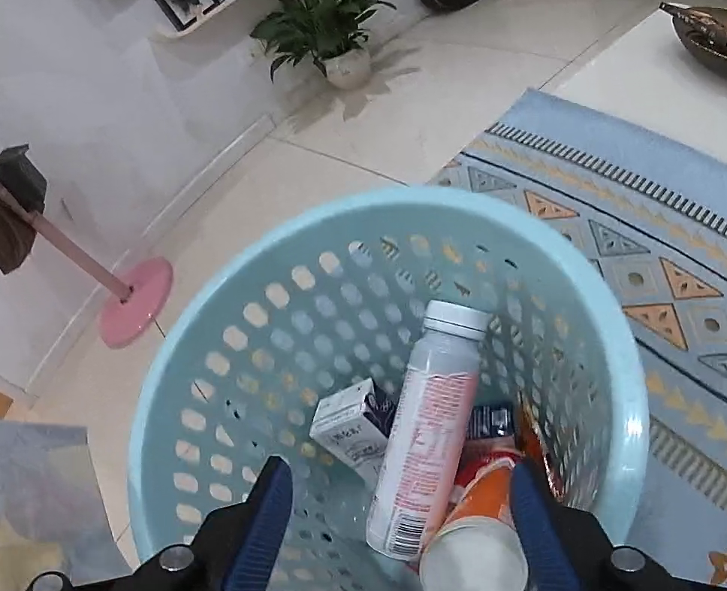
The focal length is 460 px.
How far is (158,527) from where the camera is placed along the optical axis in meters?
0.21

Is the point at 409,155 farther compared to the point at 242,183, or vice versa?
the point at 242,183

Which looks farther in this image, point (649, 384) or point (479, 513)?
point (649, 384)

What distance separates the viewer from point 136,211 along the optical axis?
159.2 cm

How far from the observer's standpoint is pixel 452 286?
28.7 cm

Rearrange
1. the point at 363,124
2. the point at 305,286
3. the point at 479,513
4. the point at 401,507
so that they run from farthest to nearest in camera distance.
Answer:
the point at 363,124
the point at 305,286
the point at 401,507
the point at 479,513

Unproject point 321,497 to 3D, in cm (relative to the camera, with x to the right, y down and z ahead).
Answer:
(-3.7, 16.4, 35.5)

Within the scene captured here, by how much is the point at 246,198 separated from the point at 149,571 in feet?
5.21

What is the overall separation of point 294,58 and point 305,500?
165.1cm

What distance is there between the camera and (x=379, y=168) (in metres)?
1.36

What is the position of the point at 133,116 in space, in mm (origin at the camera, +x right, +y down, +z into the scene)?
(-822, -657, 1419)

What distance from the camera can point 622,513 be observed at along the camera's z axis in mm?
125

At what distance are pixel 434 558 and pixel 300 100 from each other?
1883 millimetres

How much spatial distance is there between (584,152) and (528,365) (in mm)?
411

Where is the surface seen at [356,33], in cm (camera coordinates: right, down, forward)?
(-4.7, -98.1, 153.1)

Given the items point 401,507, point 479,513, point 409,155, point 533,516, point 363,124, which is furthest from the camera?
point 363,124

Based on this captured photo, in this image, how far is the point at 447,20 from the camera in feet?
6.12

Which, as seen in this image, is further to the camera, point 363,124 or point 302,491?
point 363,124

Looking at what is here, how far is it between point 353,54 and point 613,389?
5.691ft

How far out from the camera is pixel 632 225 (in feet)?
1.53

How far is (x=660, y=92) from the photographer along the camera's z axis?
1.873 ft

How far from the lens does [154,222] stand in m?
1.65

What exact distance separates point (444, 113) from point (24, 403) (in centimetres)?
196.6
